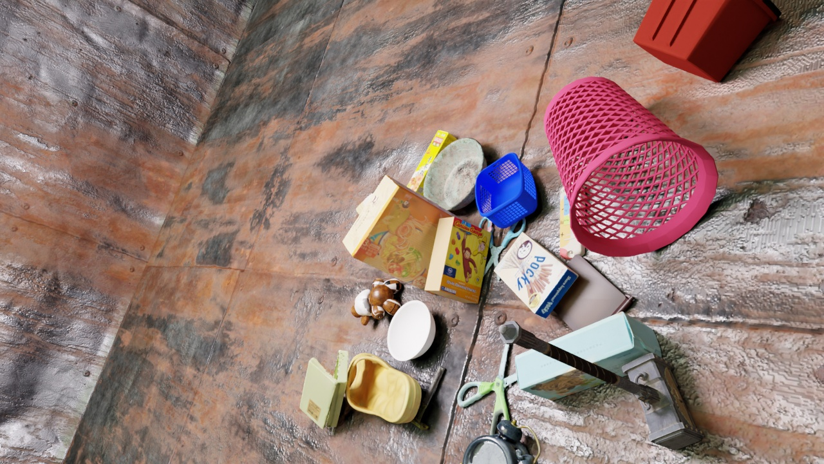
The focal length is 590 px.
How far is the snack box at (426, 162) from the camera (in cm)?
123.7
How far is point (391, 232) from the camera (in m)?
1.01
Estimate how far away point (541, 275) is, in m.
0.89
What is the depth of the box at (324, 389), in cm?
109.6
